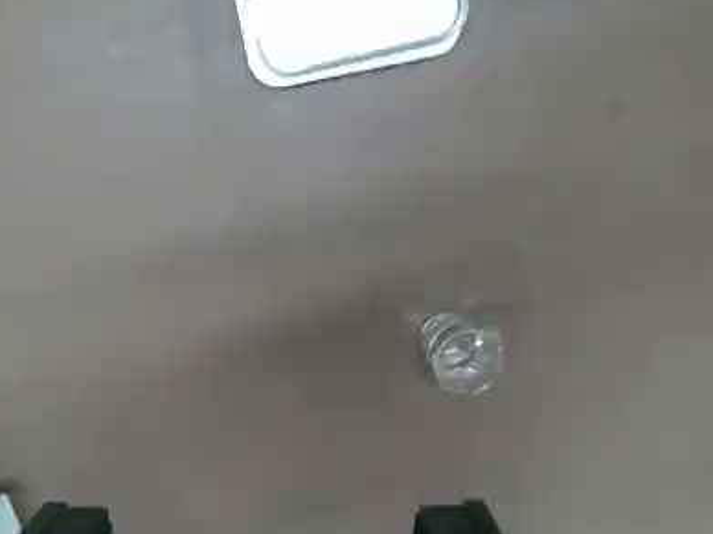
narrower than 4cm, the measuring cup located at (460,353)?
A. Yes
B. No
=> B
